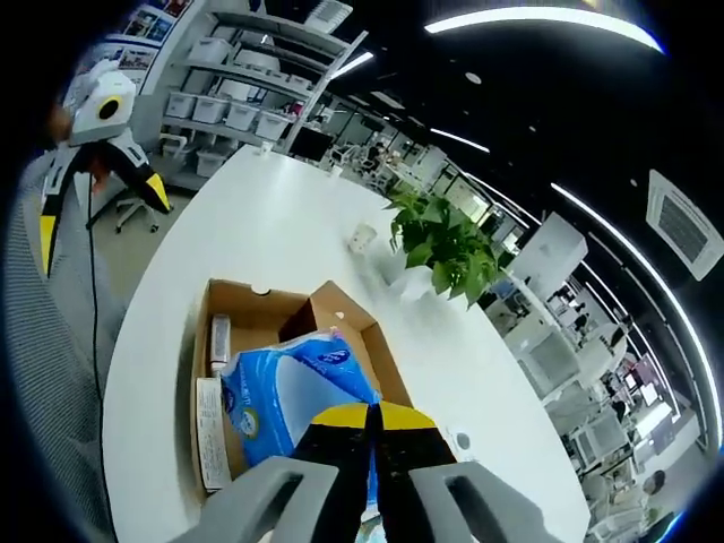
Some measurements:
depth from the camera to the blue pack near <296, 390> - 122 millimeters.
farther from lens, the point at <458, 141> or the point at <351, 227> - The point at <458, 141>.
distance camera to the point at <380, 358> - 411 millimeters.
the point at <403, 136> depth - 5784 millimeters.
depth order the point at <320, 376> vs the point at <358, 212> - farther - The point at <358, 212>.
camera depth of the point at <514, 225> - 5268 millimeters.
